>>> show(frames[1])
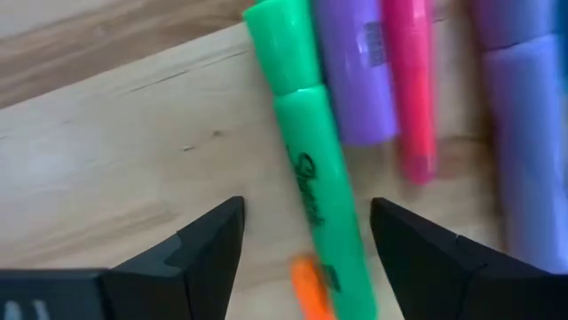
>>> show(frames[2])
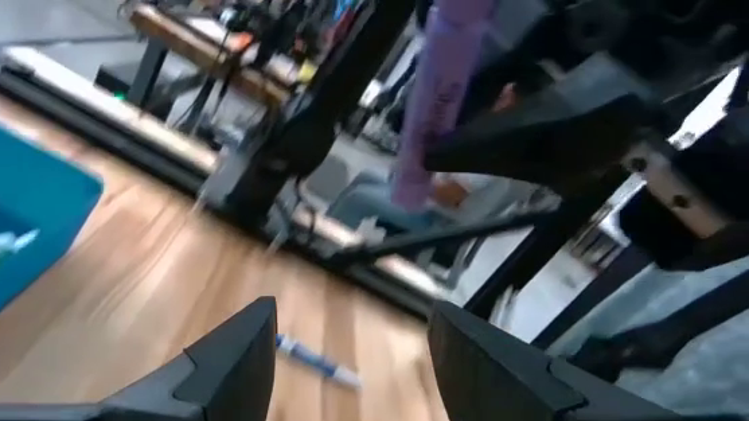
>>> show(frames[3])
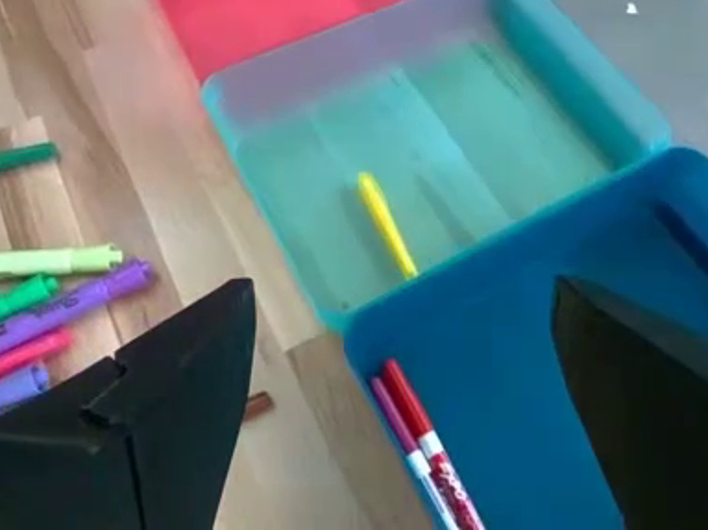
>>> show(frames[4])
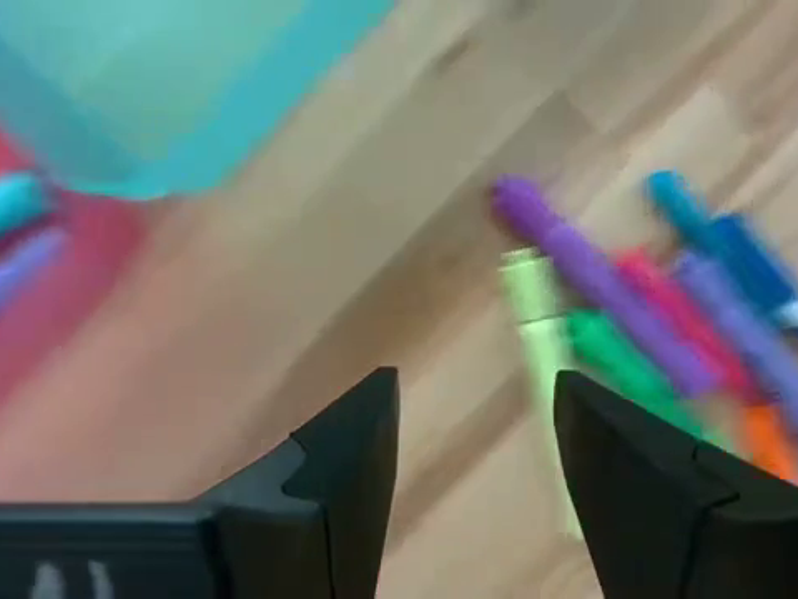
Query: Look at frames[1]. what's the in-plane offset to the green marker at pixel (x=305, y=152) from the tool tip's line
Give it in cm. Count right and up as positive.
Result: -0.4, 2.8
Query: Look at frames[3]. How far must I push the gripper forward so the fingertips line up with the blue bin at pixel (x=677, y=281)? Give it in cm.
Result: 25.3
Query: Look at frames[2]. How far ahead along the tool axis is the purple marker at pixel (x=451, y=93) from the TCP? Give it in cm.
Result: 5.4
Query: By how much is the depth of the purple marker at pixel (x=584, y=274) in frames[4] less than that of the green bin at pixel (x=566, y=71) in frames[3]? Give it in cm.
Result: 22.8
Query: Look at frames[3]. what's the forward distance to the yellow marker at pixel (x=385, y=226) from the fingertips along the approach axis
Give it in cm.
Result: 27.1
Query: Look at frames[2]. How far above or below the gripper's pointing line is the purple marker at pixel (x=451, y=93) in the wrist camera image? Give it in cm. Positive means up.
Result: 5.4
